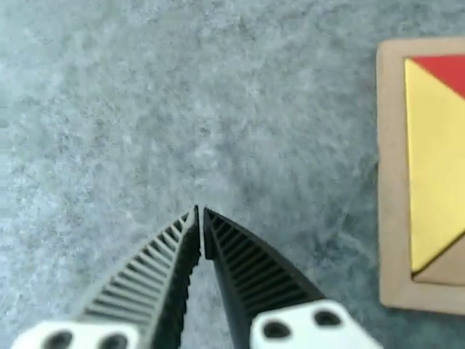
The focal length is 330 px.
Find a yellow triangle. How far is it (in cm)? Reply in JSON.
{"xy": [434, 107], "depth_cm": 14.3}
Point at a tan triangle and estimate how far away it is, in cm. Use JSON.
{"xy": [446, 270], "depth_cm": 12.6}
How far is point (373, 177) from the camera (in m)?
0.148
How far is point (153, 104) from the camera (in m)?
0.182
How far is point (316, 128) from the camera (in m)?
0.160
